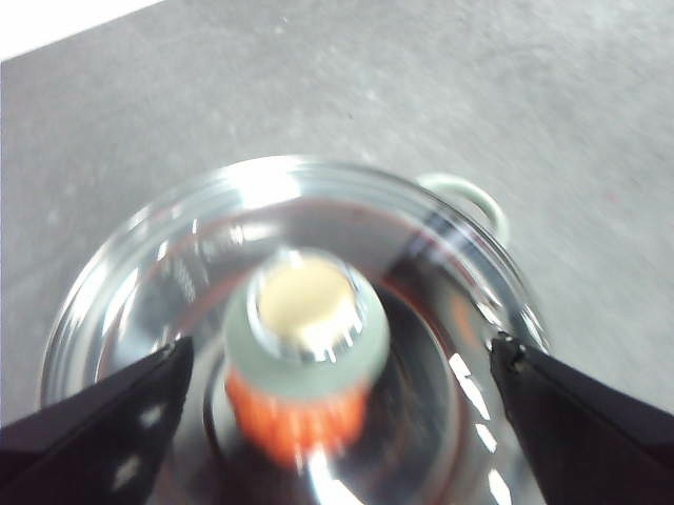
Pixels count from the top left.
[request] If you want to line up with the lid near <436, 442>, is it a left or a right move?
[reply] right
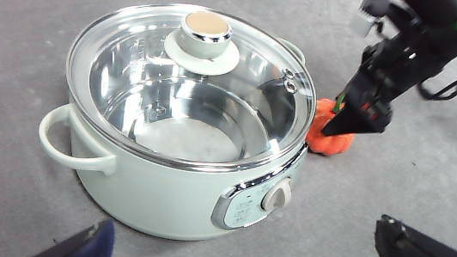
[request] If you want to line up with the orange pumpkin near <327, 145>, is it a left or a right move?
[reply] right
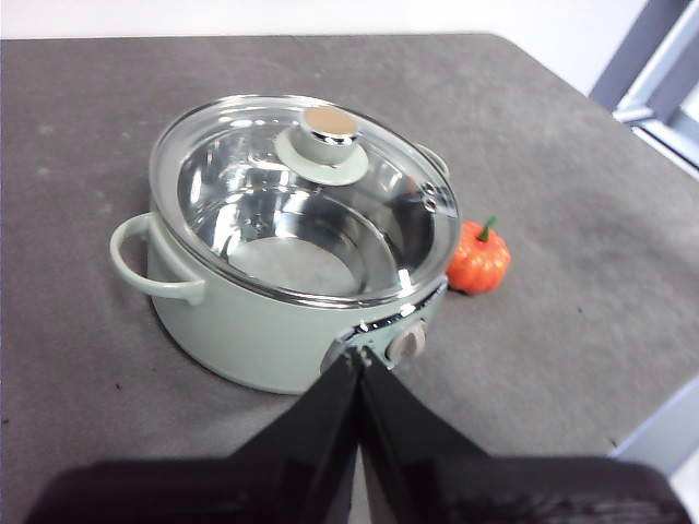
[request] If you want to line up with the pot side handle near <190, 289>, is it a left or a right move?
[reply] left
